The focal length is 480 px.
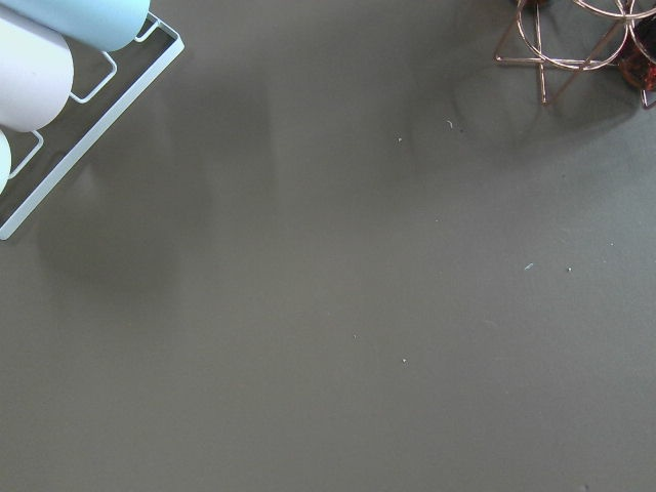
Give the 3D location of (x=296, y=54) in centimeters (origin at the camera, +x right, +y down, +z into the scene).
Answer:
(-2.8, -17.2, 42.4)

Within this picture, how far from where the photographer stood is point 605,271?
386 mm

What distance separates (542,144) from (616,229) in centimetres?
9.3

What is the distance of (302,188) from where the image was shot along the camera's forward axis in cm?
39.9

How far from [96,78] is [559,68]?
40.6cm

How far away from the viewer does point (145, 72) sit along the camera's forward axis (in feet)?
1.363

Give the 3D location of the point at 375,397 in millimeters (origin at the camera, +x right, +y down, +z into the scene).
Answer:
(36, 114, 365)

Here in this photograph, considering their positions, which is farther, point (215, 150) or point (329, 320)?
point (215, 150)

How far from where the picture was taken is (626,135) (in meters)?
0.410

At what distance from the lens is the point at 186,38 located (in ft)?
1.399

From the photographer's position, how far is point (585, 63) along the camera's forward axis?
1.340 feet

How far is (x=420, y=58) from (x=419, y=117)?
56 mm

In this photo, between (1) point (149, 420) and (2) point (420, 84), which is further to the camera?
(2) point (420, 84)

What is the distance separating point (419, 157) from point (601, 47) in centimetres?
18.0

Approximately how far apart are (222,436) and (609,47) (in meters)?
0.465

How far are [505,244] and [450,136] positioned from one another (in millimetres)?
103

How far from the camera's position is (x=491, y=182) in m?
0.401

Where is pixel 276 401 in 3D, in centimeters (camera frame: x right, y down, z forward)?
(-4.0, 11.6, 36.4)

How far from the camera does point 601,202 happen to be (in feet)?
1.306

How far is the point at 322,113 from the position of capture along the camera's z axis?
0.412 metres

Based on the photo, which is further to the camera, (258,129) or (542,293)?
(258,129)

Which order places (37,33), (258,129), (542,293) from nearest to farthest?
(37,33), (542,293), (258,129)

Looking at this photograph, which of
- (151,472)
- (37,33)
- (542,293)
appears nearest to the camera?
(37,33)
